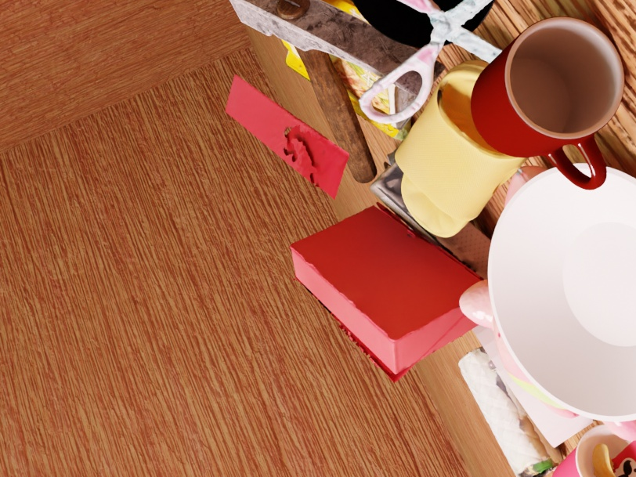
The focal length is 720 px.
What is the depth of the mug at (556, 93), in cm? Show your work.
Edge pixels: (580, 19), (580, 188)
True size ≈ 10.7 cm
Size in the image = 188 − 19 = 169 px
Depth = focal length × true size / size in the image = 720 × 10.7 / 169 = 45.6 cm
